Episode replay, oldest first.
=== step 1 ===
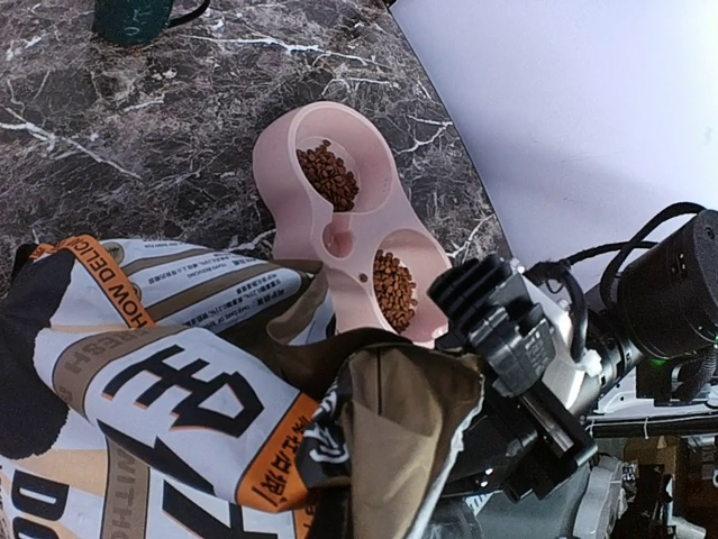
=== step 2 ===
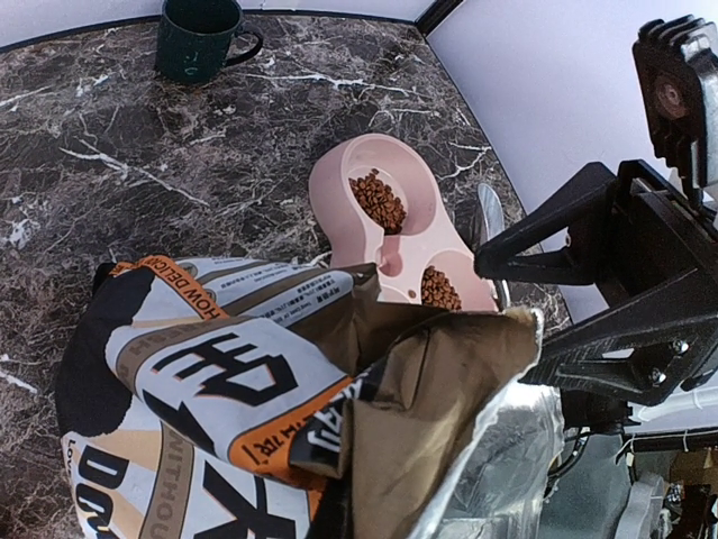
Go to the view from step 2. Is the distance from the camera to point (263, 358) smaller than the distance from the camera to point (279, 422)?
no
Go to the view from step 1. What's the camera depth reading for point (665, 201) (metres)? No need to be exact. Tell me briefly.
The camera is separated from point (665, 201) by 0.48 m.
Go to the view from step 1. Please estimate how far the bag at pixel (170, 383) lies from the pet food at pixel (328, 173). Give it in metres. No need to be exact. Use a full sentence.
The distance separating the bag at pixel (170, 383) and the pet food at pixel (328, 173) is roughly 0.33 m.
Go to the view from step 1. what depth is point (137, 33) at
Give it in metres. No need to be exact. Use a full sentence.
The estimated depth of point (137, 33) from the camera is 0.29 m.
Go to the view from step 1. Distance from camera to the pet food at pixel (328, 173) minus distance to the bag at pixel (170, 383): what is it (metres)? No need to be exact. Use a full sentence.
The extra depth of the pet food at pixel (328, 173) over the bag at pixel (170, 383) is 0.30 m.
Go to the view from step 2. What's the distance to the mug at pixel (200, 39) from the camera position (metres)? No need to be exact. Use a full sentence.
The mug at pixel (200, 39) lies at roughly 0.31 m from the camera.
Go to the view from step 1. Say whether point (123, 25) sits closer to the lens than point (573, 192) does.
yes
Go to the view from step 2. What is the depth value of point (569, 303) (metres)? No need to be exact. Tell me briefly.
In camera coordinates, point (569, 303) has a depth of 0.70 m.
